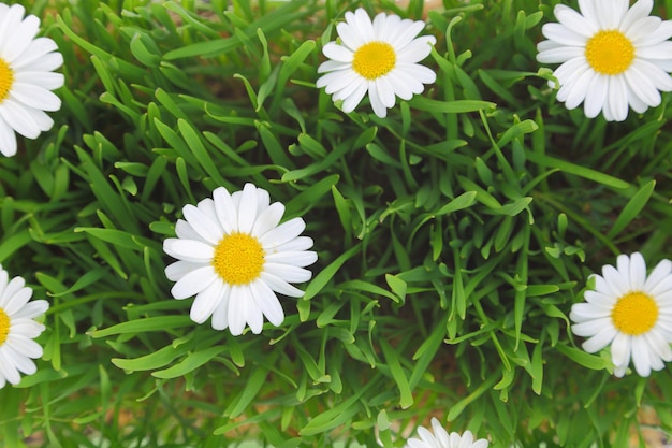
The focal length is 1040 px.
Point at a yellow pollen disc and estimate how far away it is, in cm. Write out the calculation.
Position in the image: (238, 259)
Edge pixels: (229, 284), (248, 234)
Size in pixels = √((248 − 229)² + (284 − 234)²) = 53 px
True size ≈ 1.5 cm
Depth = focal length × true size / size in pixels = 1040 × 1.5 / 53 = 29.4 cm
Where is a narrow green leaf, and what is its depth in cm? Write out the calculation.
Position in the image: (190, 363)
Edge pixels: (156, 377), (225, 347)
Size in pixels = √((225 − 156)² + (377 − 347)²) = 75 px
True size ≈ 2.3 cm
Depth = focal length × true size / size in pixels = 1040 × 2.3 / 75 = 31.9 cm
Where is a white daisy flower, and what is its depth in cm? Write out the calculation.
Position in the image: (237, 259)
Edge pixels: (193, 320), (279, 203)
Size in pixels = √((279 − 193)² + (320 − 203)²) = 145 px
True size ≈ 4.2 cm
Depth = focal length × true size / size in pixels = 1040 × 4.2 / 145 = 30.1 cm
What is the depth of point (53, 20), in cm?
33.4
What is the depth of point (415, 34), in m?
0.311
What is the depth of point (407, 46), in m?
0.311
